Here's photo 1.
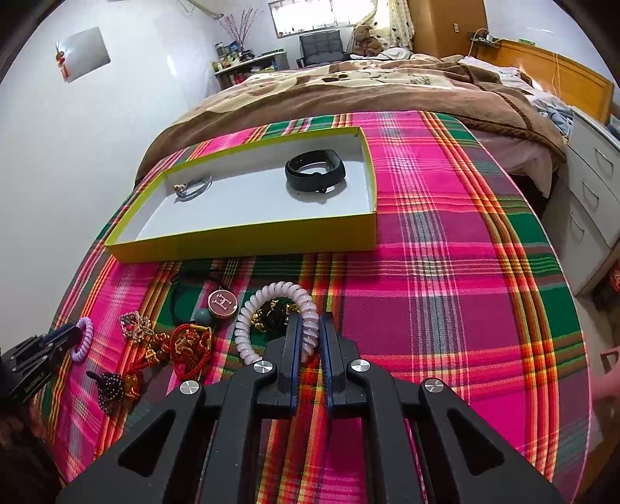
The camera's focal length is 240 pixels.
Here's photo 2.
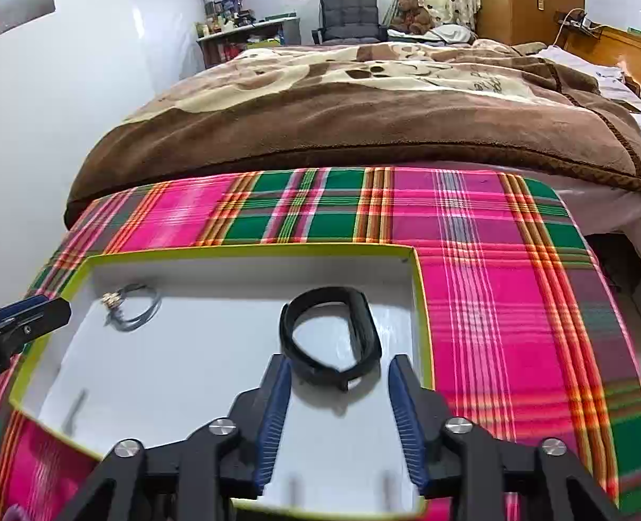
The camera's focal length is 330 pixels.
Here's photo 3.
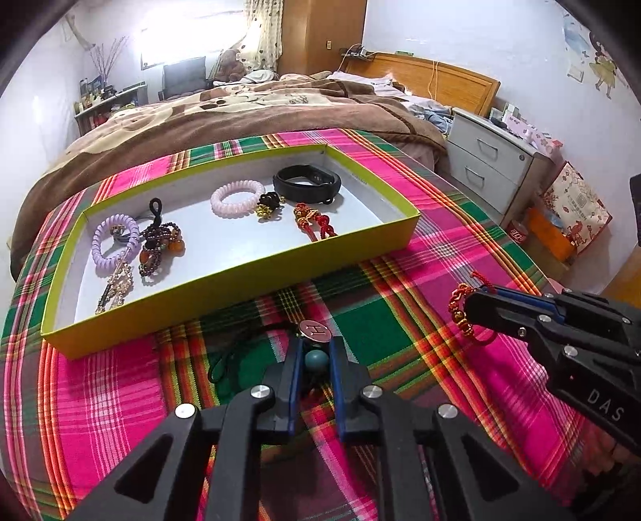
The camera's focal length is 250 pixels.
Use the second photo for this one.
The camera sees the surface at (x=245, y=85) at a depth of 83 cm.
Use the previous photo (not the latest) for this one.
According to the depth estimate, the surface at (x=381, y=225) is 26 cm from the camera.
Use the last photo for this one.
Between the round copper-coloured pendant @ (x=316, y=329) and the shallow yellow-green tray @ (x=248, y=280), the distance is 5 cm.
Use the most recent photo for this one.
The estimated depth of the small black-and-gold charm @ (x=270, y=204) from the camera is 19 cm.
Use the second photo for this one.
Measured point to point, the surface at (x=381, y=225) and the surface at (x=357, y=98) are 56 cm apart.
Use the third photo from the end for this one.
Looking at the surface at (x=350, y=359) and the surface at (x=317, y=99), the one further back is the surface at (x=317, y=99).
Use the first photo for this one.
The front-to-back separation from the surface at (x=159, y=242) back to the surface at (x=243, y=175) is 9 cm.
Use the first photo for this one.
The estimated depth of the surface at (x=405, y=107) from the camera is 54 cm.
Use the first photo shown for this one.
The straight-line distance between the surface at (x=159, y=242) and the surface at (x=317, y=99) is 69 cm.
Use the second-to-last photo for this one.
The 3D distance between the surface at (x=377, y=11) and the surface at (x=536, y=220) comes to 261 cm.
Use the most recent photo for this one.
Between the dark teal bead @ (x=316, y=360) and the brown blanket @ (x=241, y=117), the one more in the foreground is the dark teal bead.
